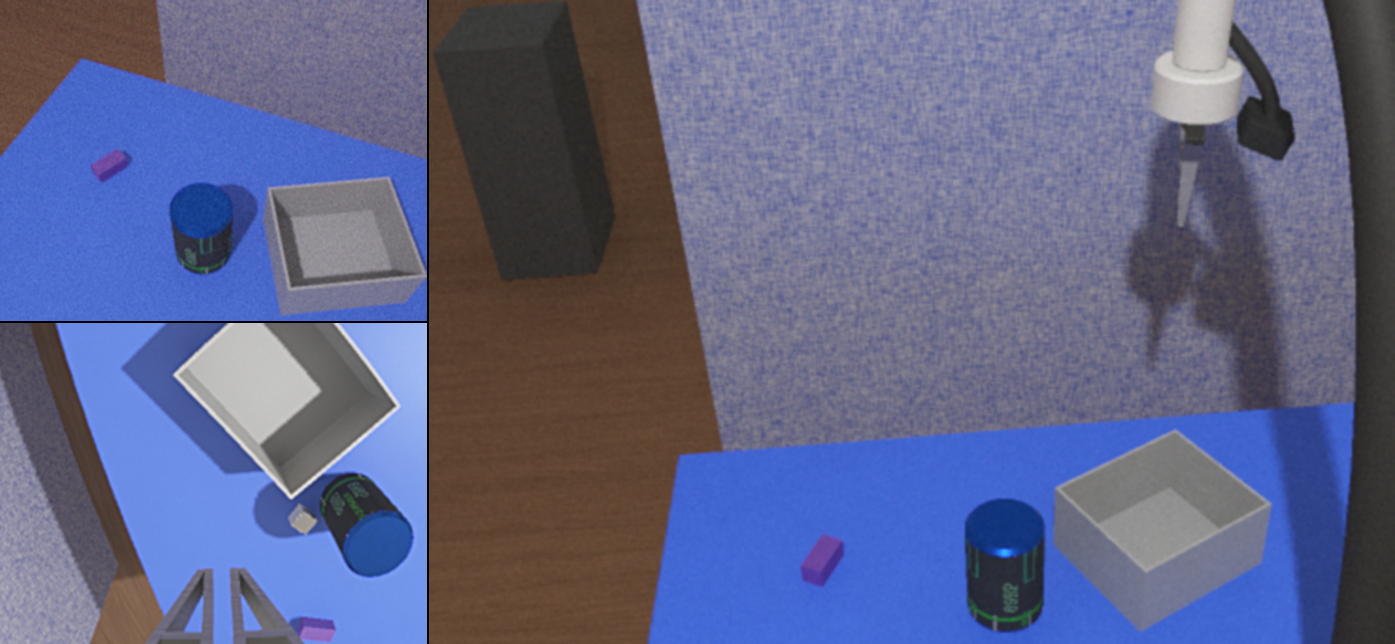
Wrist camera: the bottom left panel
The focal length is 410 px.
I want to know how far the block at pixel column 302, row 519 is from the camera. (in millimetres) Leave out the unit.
452
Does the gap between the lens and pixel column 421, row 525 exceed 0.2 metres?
yes
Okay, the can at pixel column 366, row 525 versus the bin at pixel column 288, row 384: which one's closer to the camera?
can
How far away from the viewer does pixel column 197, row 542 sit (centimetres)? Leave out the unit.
48.9
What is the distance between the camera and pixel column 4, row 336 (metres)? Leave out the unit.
0.816
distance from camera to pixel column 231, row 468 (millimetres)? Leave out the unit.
454
